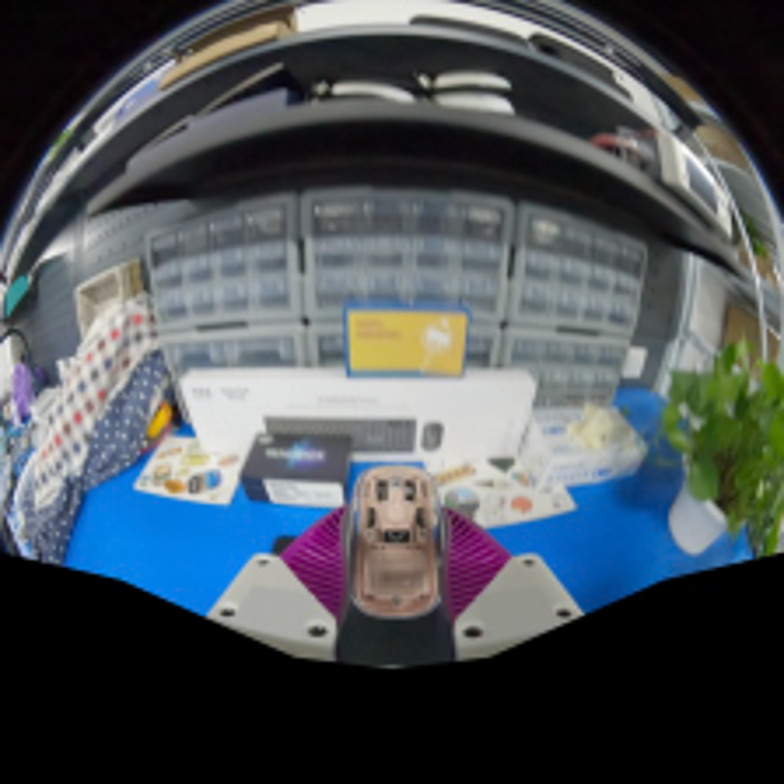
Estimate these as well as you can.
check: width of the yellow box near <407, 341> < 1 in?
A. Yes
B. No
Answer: B
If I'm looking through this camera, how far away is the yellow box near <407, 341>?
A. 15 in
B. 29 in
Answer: A
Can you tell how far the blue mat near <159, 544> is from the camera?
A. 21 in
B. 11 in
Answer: B
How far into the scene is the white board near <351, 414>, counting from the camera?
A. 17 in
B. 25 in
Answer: A
